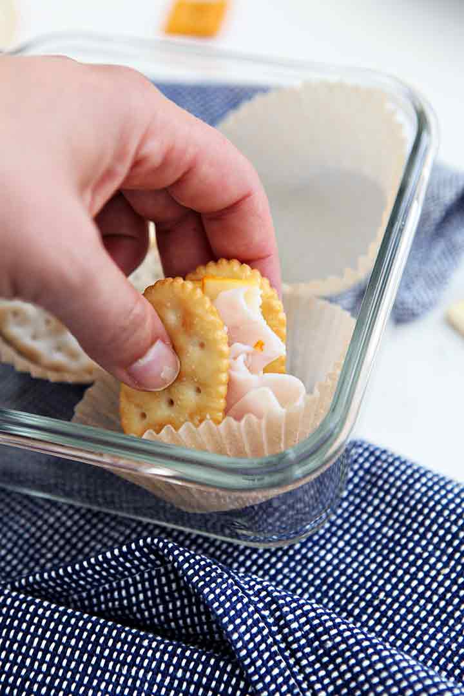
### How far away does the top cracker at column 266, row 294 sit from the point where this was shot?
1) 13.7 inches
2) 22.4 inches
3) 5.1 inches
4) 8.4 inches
1

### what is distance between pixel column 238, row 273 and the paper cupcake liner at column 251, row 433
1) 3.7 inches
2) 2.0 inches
2

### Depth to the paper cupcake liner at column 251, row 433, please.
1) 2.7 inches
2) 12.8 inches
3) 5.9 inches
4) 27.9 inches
2

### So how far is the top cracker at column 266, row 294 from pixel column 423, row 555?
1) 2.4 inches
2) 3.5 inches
2

